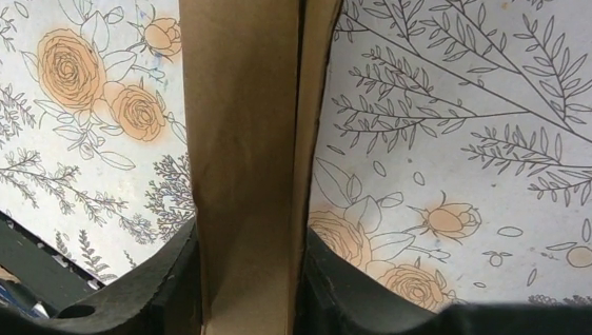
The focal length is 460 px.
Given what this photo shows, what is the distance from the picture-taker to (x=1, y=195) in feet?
0.84

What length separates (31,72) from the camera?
215 millimetres

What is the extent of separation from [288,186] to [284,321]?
40 mm

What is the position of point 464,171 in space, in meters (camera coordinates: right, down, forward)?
(0.063, 0.001, 0.180)

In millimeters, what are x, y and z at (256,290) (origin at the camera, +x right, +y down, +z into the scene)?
(-11, 33, 122)

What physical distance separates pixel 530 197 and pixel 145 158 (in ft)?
0.54

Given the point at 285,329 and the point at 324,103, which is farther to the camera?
the point at 324,103

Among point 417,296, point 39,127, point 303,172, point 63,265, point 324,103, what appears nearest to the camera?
point 303,172

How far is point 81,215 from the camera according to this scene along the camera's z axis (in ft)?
0.80

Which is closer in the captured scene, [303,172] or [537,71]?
[303,172]

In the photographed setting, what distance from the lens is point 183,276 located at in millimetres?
93

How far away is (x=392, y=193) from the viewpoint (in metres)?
0.19

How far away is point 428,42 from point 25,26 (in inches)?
7.17

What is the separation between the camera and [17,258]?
0.903 feet

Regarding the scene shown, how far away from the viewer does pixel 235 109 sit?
0.10m

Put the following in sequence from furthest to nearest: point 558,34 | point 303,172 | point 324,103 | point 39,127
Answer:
1. point 39,127
2. point 324,103
3. point 558,34
4. point 303,172

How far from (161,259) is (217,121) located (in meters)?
0.03

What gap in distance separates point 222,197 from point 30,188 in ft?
0.63

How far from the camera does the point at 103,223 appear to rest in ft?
0.79

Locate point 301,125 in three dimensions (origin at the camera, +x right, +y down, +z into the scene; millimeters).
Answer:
(1, -9, 102)

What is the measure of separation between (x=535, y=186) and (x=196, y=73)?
0.14 m

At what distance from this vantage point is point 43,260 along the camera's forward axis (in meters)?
0.27
